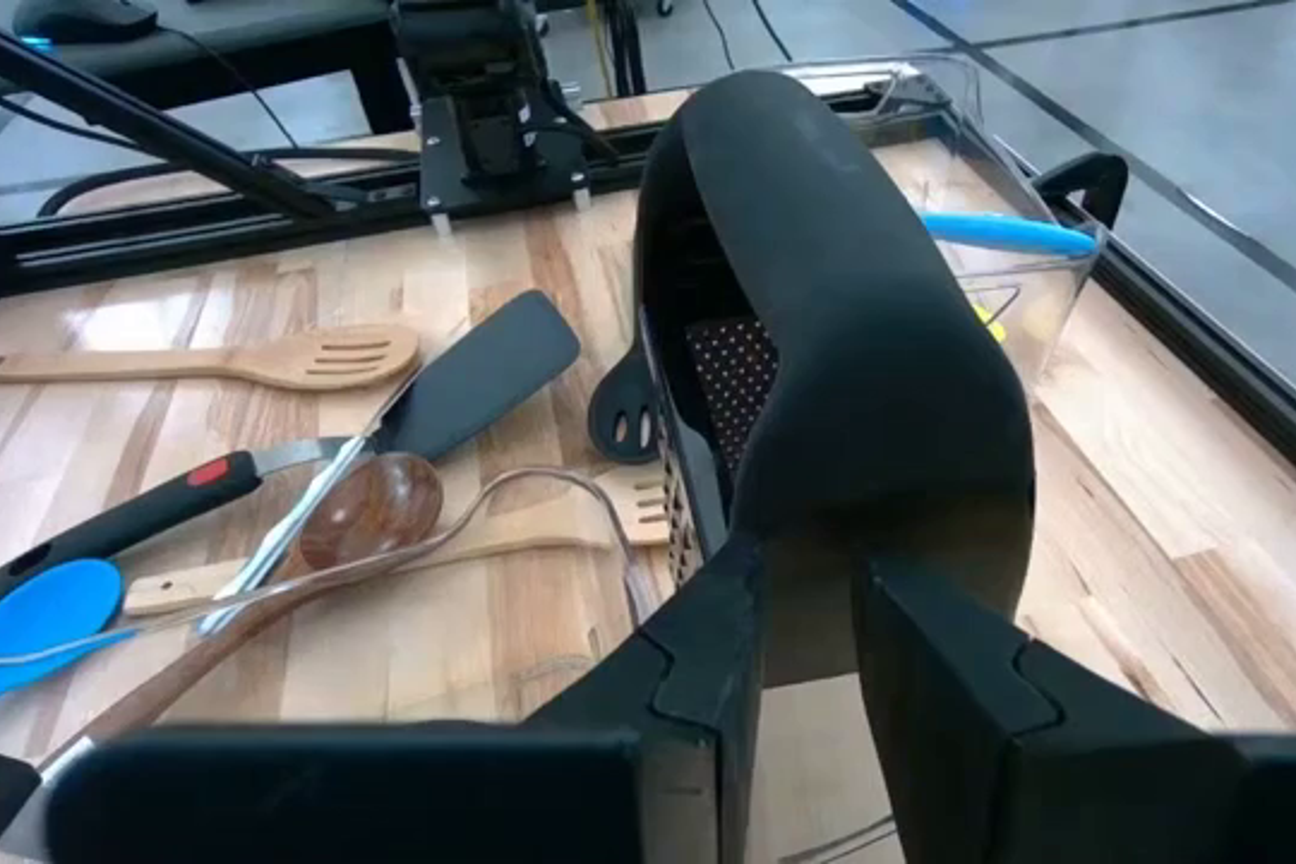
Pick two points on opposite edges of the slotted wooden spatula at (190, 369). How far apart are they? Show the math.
Actual size ≈ 22.9 cm
Edges: (46, 381), (415, 352)
Size in the image = sqrt((415 - 46)^2 + (381 - 352)^2) = 370 px
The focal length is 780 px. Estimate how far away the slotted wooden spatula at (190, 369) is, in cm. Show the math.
Distance = focal length * actual size / size in the image = 780 * 22.9 / 370 = 48.3 cm
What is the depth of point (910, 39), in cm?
313.0
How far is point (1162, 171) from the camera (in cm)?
233.4
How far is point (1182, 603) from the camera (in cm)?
34.2
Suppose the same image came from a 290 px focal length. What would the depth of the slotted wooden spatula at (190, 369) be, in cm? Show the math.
Distance = focal length * actual size / size in the image = 290 * 22.9 / 370 = 17.9 cm
